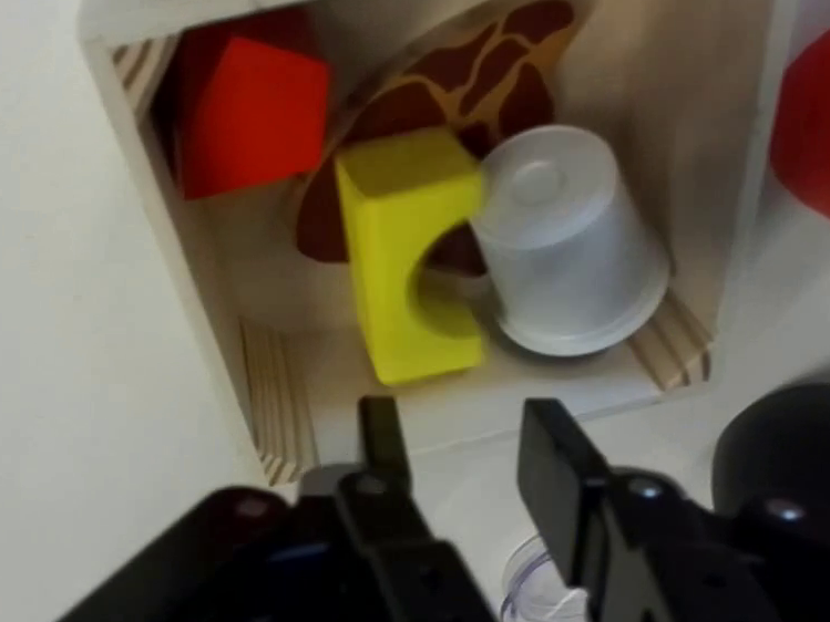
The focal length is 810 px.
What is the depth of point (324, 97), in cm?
17.3
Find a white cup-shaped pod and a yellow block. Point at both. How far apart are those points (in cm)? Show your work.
White cup-shaped pod: pixel (570, 247), depth ≈ 19.6 cm
Yellow block: pixel (392, 269), depth ≈ 20.5 cm
Difference across the image ≈ 4.2 cm
Depth difference = 20.5 - 19.6 = 0.9 cm
Straight-line distance = √(difference across the image² + depth difference²) = √(4.2² + 0.9²) = 4.3 cm
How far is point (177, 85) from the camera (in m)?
0.168
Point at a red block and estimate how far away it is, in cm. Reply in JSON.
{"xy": [255, 114], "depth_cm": 17.2}
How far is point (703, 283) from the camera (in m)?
0.209
